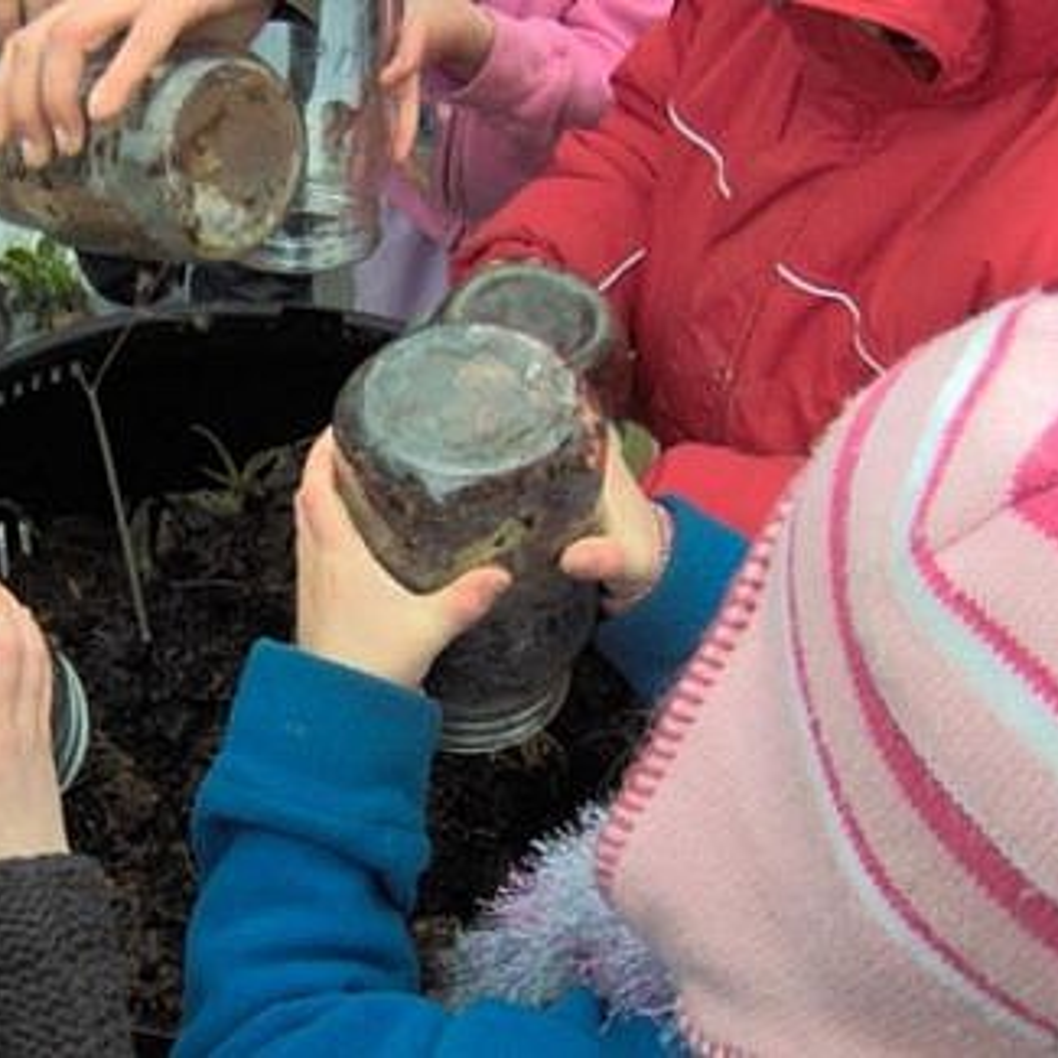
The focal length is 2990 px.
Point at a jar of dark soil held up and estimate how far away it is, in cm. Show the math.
Position in the image: (480, 502)
Endpoints: (444, 323), (522, 740)
Apparent size = sqrt((522 - 444)^2 + (740 - 323)^2) = 424 px
Actual size ≈ 15.0 cm
Distance from the camera = focal length * actual size / apparent size = 2990 * 15.0 / 424 = 105.8 cm
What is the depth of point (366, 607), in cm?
105.3
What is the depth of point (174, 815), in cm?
132.5
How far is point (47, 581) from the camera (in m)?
1.400
